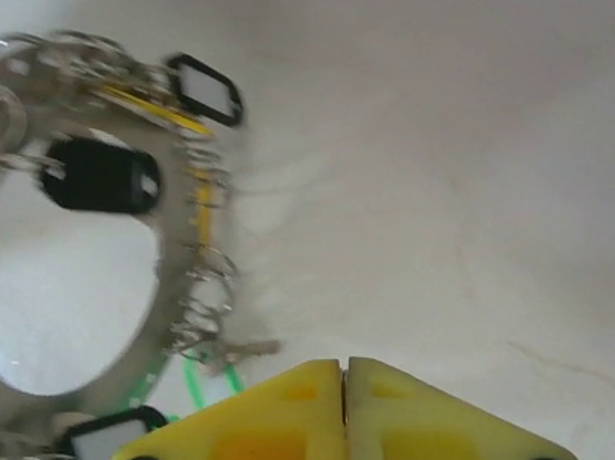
[request] which direction does the black key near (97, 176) need to be dragged to reach the black tag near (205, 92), right or left?
[reply] right
[request] Is the black key more than 50 millimetres in width?
[reply] no
[request] With the black key as the fixed target, is the black tag moved down or up in the image?
[reply] down
